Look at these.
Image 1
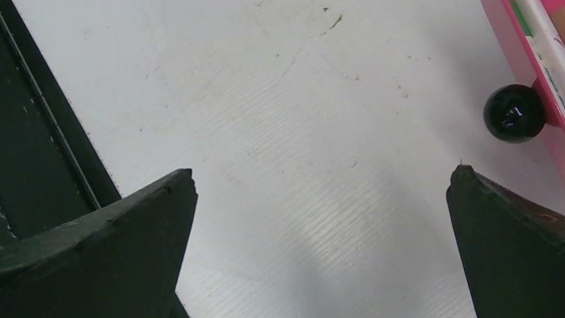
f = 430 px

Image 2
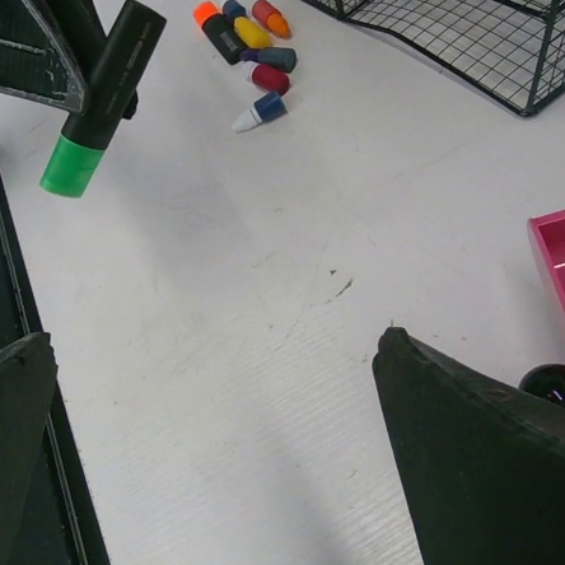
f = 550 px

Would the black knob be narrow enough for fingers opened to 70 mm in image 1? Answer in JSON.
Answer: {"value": true}
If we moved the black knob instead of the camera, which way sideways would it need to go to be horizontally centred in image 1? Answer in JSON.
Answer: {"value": "left"}
